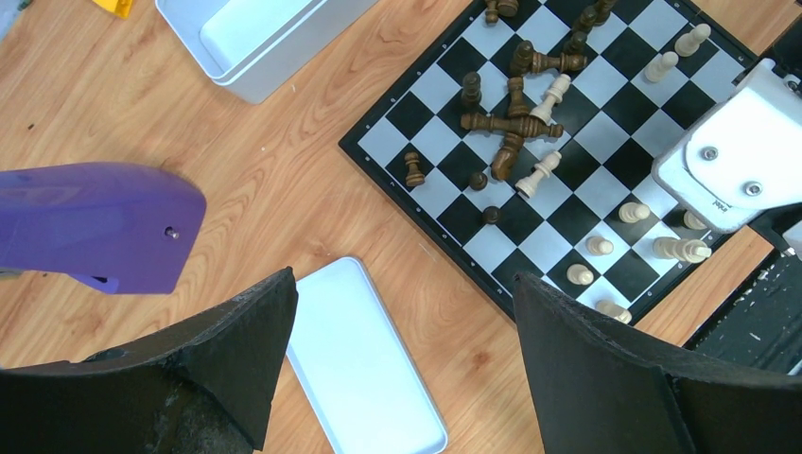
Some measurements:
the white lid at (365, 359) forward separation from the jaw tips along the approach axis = 6.2 cm.
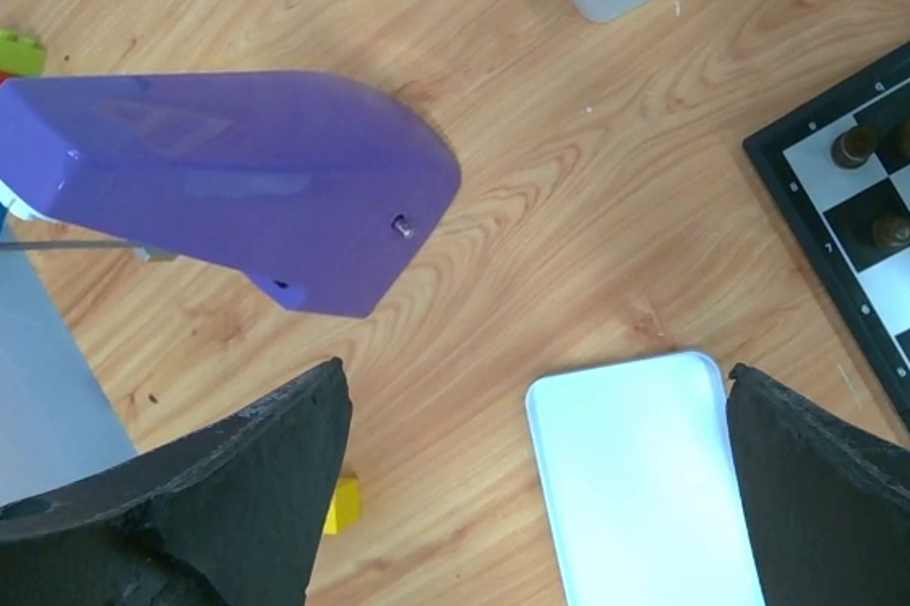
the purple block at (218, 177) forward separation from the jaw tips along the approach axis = 10.7 cm.
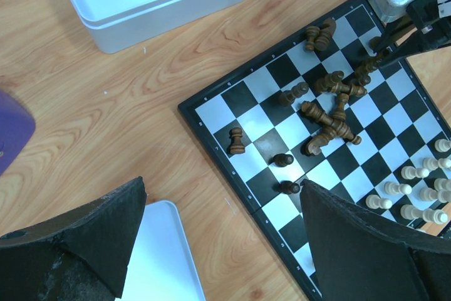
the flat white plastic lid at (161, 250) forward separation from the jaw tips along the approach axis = 1.9 cm.
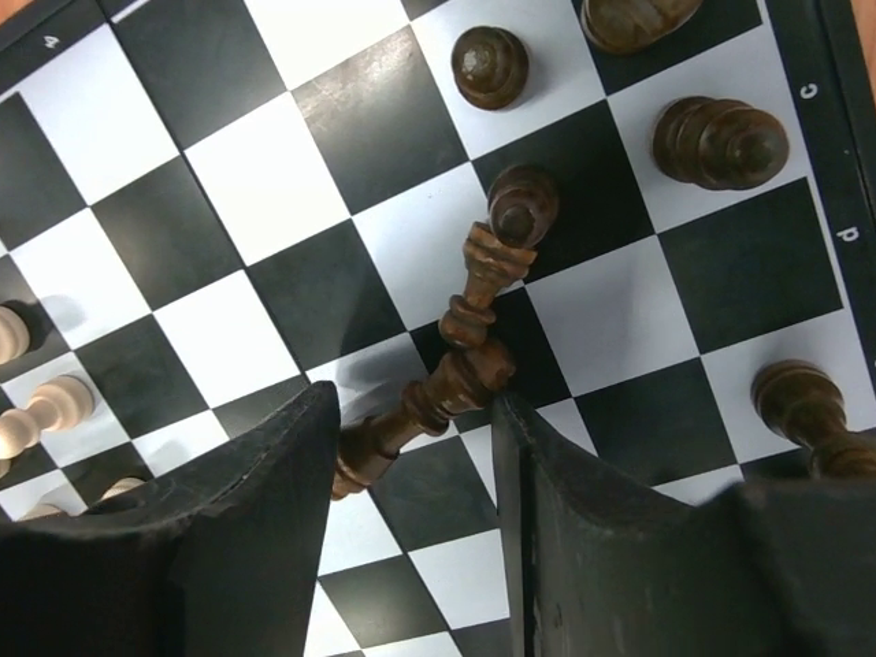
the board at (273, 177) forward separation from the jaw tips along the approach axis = 3.6 cm.
